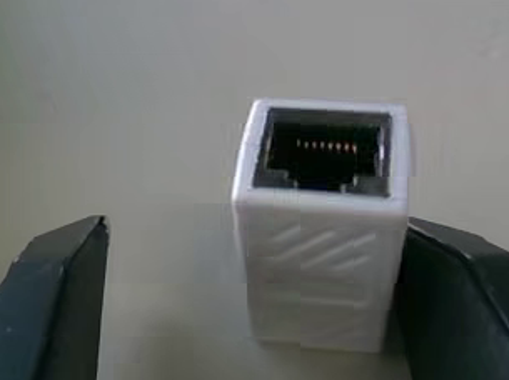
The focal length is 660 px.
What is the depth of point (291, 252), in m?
0.085
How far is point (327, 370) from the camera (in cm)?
9.6
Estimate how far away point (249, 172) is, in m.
0.083
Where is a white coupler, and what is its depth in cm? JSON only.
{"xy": [324, 224], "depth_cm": 8.0}
